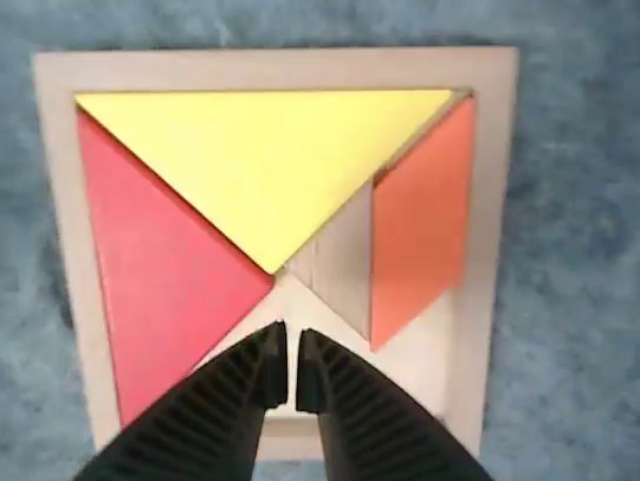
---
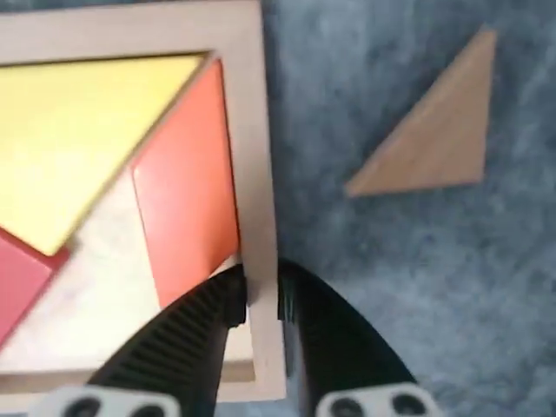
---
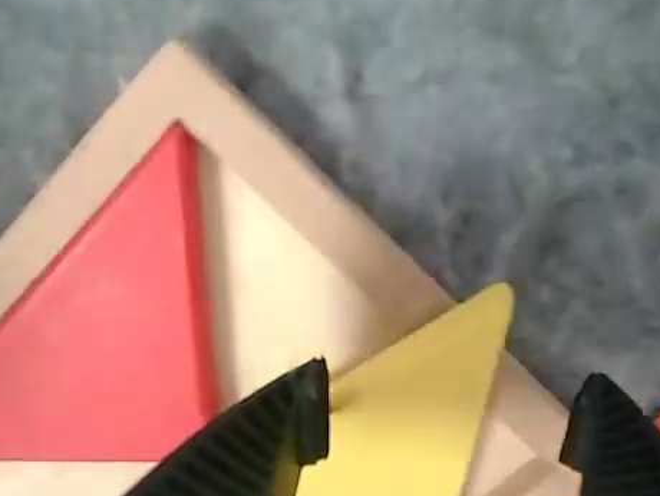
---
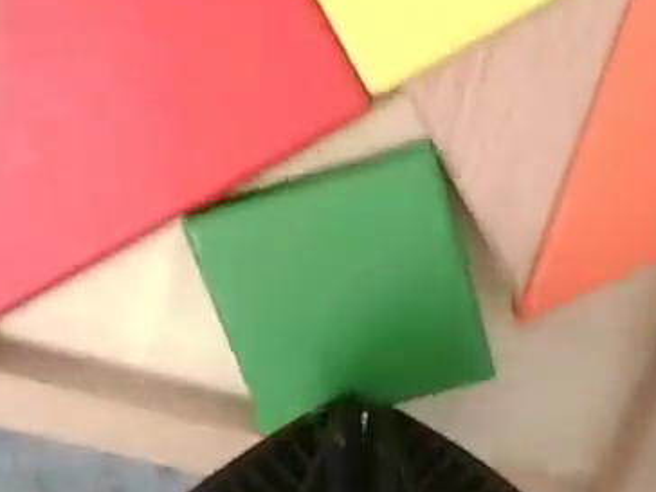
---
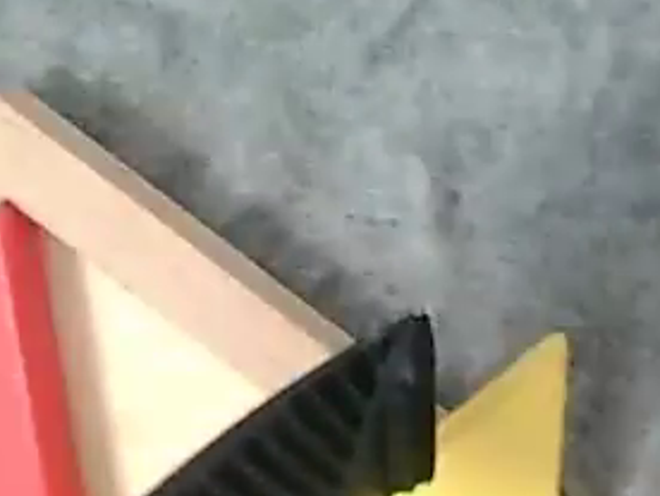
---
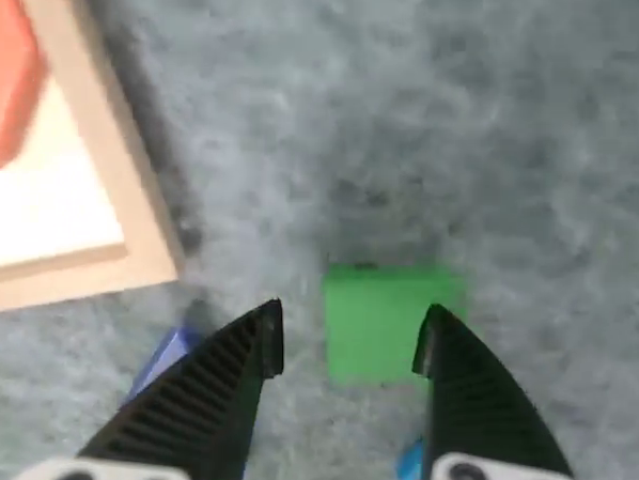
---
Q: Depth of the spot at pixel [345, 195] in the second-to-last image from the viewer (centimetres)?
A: 14.2 cm.
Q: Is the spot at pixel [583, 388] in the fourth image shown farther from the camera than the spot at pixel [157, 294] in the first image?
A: No.
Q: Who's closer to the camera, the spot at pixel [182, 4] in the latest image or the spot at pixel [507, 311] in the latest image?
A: The spot at pixel [182, 4] in the latest image.
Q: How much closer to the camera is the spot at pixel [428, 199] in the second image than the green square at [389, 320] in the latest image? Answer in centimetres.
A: 2.3 cm.
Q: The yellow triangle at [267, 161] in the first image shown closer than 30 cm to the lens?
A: Yes.
